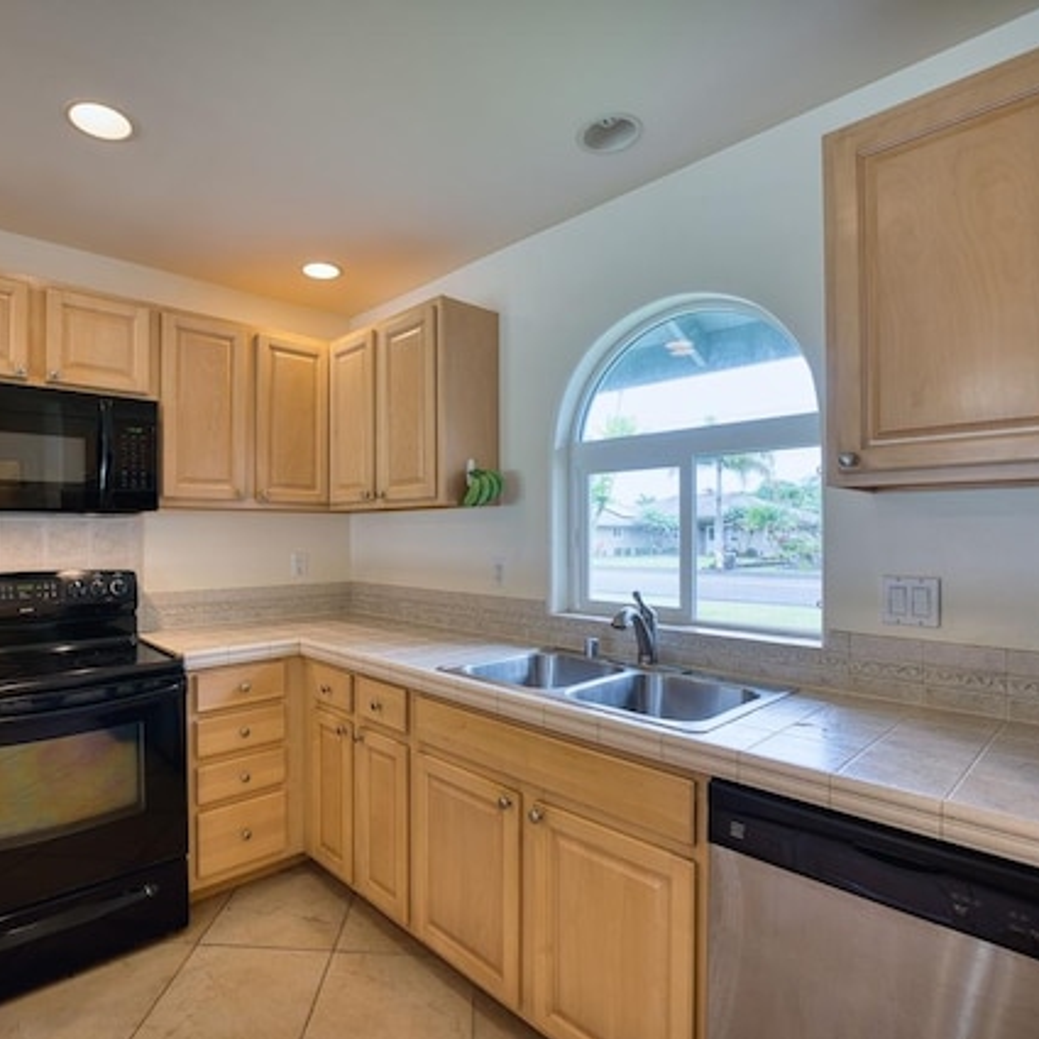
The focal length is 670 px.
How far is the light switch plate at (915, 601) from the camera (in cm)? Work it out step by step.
Edge pixels: (883, 601), (940, 601)
Physical size ≈ 13.4 cm
Size in pixels = 940 − 883 = 57 px
Depth = focal length × physical size / size in pixels = 670 × 13.4 / 57 = 157.5 cm
